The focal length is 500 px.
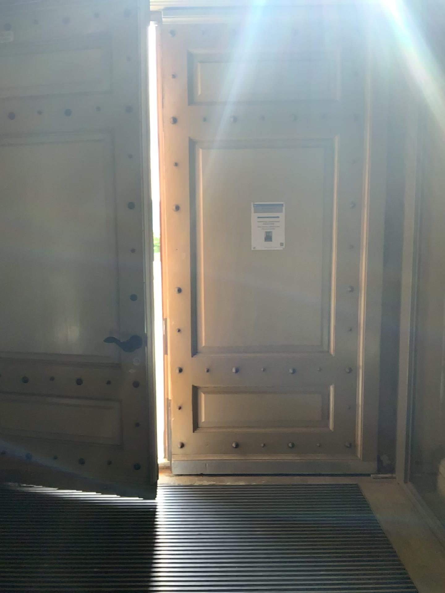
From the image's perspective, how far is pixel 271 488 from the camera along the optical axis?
3.07m

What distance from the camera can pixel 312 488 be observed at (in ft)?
10.1

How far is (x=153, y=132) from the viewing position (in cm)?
307

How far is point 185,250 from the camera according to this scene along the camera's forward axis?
3.16 m

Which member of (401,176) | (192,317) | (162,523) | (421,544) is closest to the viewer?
(421,544)

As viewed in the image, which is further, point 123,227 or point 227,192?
point 227,192

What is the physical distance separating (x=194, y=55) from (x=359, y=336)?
6.60 feet

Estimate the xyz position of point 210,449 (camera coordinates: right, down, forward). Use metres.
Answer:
(-0.07, 1.05, 3.28)

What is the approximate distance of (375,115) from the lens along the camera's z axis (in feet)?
9.84

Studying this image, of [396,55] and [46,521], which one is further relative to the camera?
[396,55]

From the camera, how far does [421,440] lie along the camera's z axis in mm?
3074

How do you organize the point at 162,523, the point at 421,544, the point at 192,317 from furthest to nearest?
the point at 192,317 → the point at 162,523 → the point at 421,544

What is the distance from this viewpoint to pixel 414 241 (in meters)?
2.90

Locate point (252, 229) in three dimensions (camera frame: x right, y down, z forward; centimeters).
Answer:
(20, -38, 312)

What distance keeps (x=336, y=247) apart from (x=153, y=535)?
1.96 meters

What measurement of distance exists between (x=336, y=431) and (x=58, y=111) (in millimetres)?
2614

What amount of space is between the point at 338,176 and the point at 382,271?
649 mm

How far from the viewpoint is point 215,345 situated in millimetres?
3219

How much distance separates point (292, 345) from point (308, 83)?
1625 mm

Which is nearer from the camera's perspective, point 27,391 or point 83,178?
point 83,178

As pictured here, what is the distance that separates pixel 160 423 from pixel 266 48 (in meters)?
2.49

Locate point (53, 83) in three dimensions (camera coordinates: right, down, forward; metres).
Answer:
(-0.96, -1.18, 2.84)

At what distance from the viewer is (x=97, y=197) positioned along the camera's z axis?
286cm
